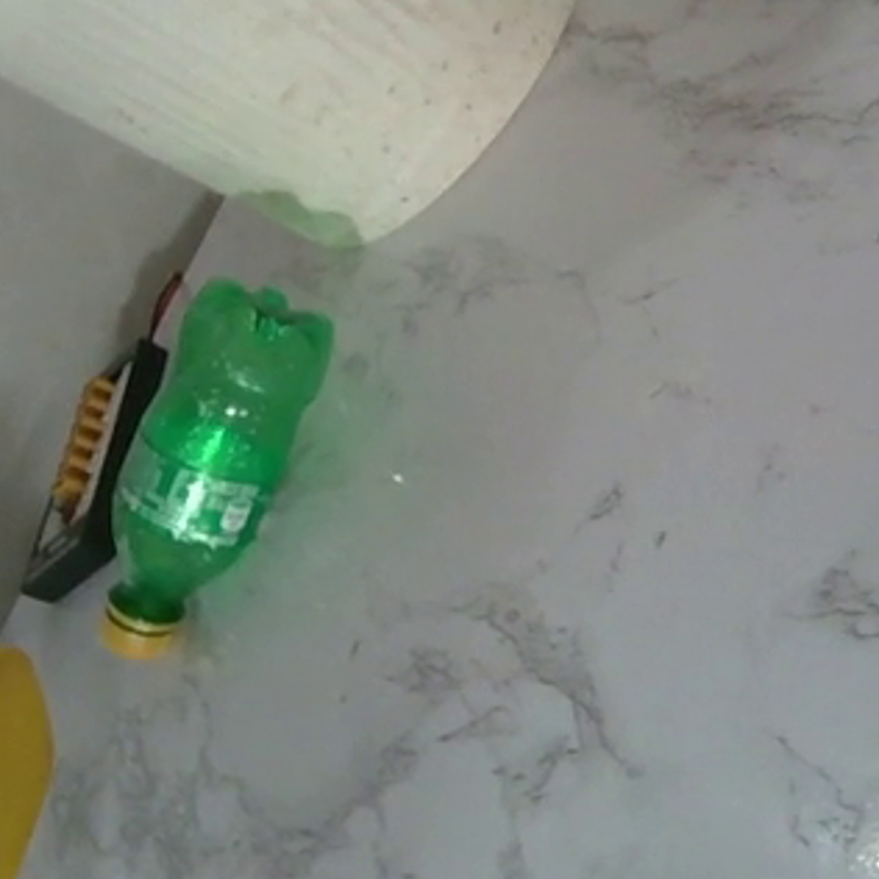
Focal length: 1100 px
Q: What is the true length of the green bottle, not its size in pixels? Answer in cm.
A: 16.2 cm
Q: How wide do my fingers need to spread to hold the green bottle? Answer in cm.
A: 5.7 cm
Q: Checking: how far is the green bottle from my camera right now? Answer in cm.
A: 43.0 cm
